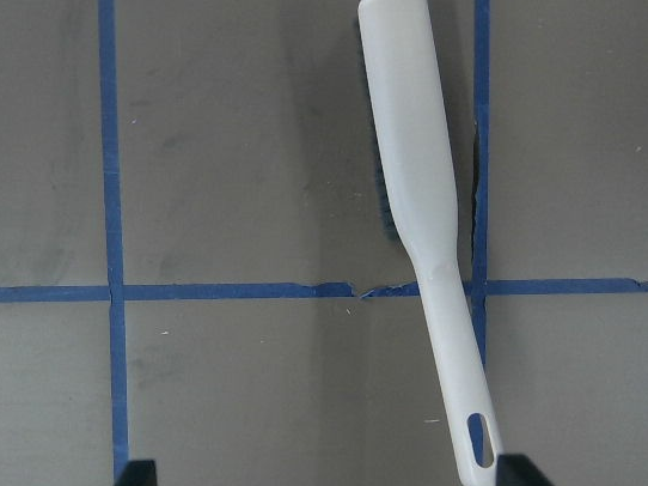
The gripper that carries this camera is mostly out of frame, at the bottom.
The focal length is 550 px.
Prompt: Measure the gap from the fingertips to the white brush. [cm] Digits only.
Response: 24.2

